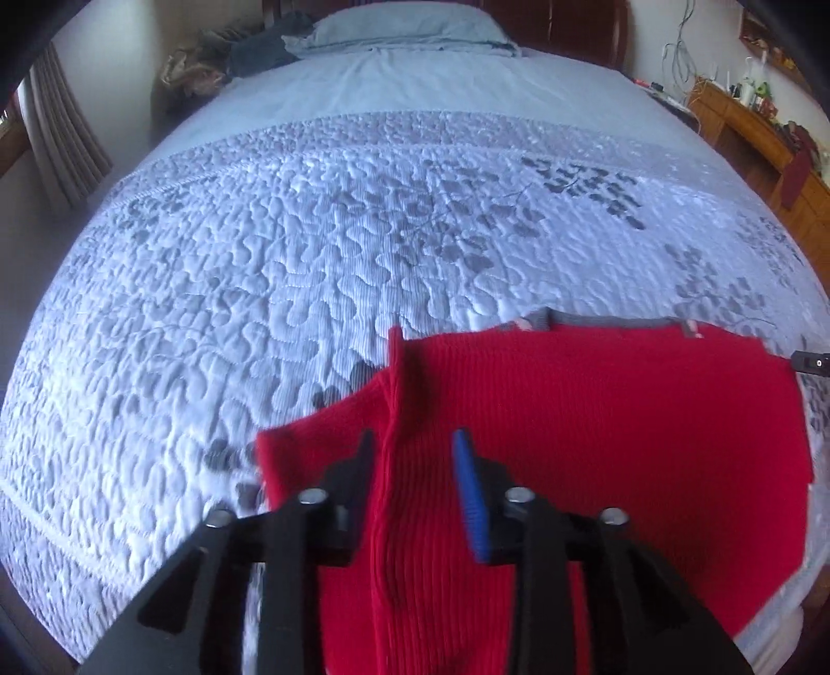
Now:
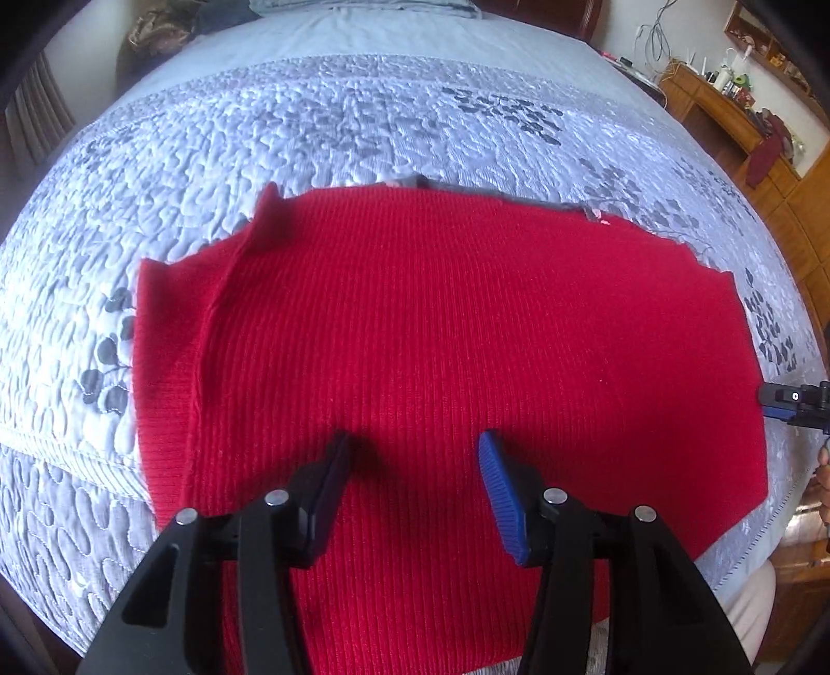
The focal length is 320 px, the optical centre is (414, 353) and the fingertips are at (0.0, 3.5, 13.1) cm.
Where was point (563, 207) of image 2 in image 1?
[664, 323]
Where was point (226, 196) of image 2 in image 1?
[327, 321]
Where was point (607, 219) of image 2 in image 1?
[700, 331]
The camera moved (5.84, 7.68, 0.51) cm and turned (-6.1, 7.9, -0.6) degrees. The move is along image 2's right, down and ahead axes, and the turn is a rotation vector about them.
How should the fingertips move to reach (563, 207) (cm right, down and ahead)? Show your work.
Match in image 1: (664, 323)
Lens distortion: too large to triangulate
Depth by eye ≈ 23.5 cm
Right of the camera ≈ 12.9 cm
Down from the camera ≈ -12.7 cm
From the fingertips = (right, down, depth) − fingertips = (12.9, -12.7, 23.5) − (0.0, 3.5, 13.1) = (12.9, -16.2, 10.4) cm
Would closing now pinch that exact spot? no
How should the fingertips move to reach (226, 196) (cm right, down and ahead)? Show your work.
Match in image 1: (327, 321)
Lens distortion: too large to triangulate
Depth by eye ≈ 19.5 cm
Right of the camera ≈ -14.6 cm
Down from the camera ≈ -12.2 cm
From the fingertips = (right, down, depth) − fingertips = (-14.6, -12.2, 19.5) − (0.0, 3.5, 13.1) = (-14.6, -15.7, 6.4) cm
Would closing now pinch that exact spot? no
